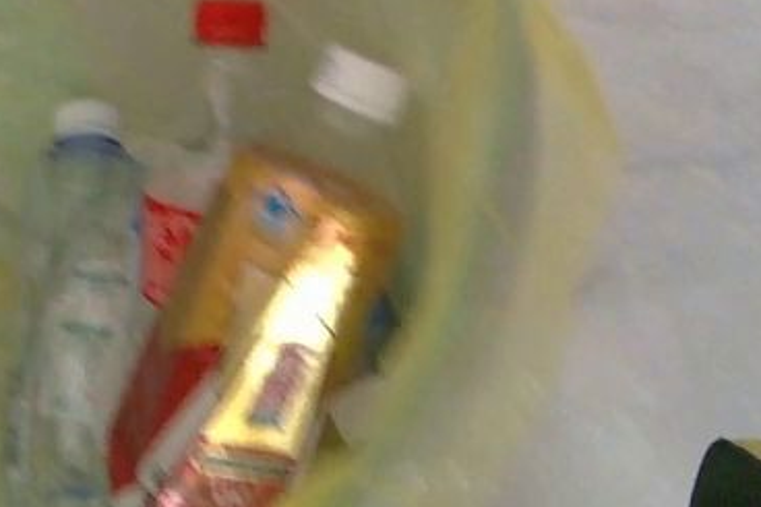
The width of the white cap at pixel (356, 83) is 1.7 cm.
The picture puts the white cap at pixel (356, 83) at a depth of 26.7 cm.
